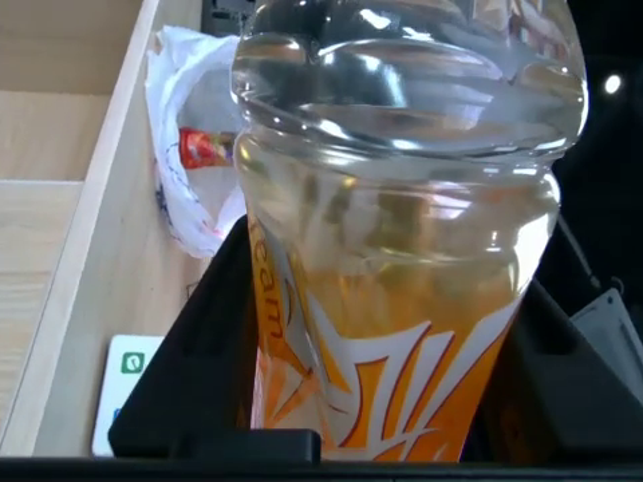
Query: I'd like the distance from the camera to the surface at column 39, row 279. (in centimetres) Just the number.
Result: 32.7
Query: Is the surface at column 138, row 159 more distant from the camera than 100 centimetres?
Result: No
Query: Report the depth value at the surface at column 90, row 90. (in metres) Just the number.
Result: 1.140
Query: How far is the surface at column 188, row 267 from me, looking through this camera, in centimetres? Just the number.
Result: 78.0
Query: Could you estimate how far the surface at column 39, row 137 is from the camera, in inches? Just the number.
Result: 41.3
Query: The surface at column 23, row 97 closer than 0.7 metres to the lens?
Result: No
